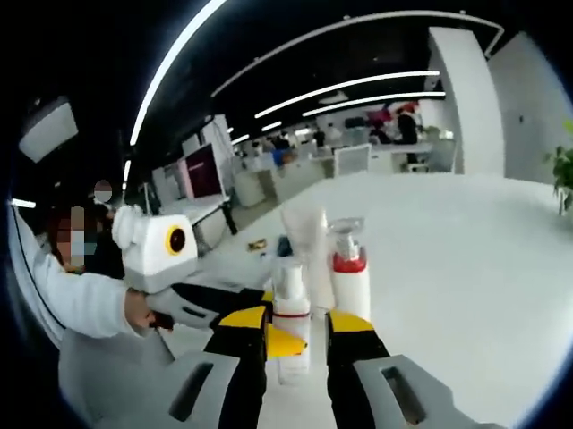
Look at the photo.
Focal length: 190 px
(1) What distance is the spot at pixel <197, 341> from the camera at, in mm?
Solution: The camera is 264 mm from the spot at pixel <197, 341>.
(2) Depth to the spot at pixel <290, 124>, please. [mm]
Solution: Approximately 3973 mm.
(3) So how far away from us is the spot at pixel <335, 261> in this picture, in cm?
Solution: Depth: 20.4 cm.
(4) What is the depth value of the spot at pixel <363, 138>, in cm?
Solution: That's 335.5 cm.
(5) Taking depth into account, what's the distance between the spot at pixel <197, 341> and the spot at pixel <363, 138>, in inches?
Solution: approx 154.7 in
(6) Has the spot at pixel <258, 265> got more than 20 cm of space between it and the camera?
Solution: yes
